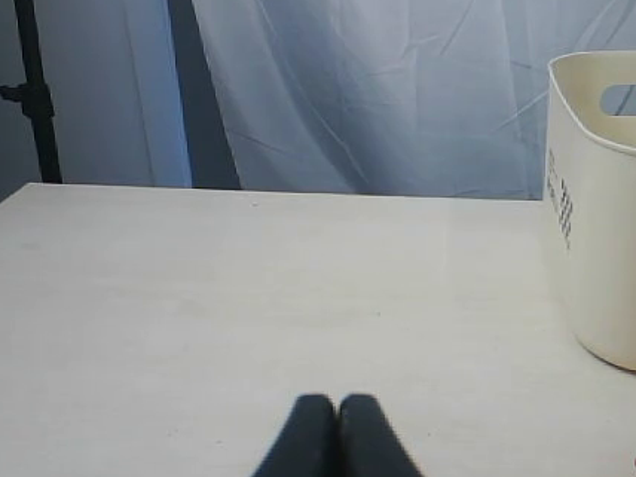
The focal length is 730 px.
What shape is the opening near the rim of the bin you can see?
Rounded, like an elongated oval
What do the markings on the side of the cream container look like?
A cluster of small dark marks
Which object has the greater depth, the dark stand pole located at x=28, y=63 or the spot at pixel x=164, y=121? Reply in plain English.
Between the spot at pixel x=164, y=121 and the dark stand pole located at x=28, y=63, the one that lies farther from the camera is the spot at pixel x=164, y=121.
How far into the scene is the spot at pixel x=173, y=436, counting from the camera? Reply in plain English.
The camera sees the spot at pixel x=173, y=436 at a depth of 41.0 centimetres.
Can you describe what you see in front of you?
I'm looking across a pale, mostly bare tabletop, with a cream container partly in view on the right. Behind the table hang bluish-grey, wrinkled sheets, and a black pole stands at the left. The dark tips of my gripper show at the bottom of the view.
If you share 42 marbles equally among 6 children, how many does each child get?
Each child gets 7 marbles.
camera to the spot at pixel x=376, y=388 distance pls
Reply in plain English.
The camera sees the spot at pixel x=376, y=388 at a depth of 44.0 centimetres.
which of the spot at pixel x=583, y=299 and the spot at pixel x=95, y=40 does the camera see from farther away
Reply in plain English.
Of the spot at pixel x=583, y=299 and the spot at pixel x=95, y=40, the one sitting further away is the spot at pixel x=95, y=40.
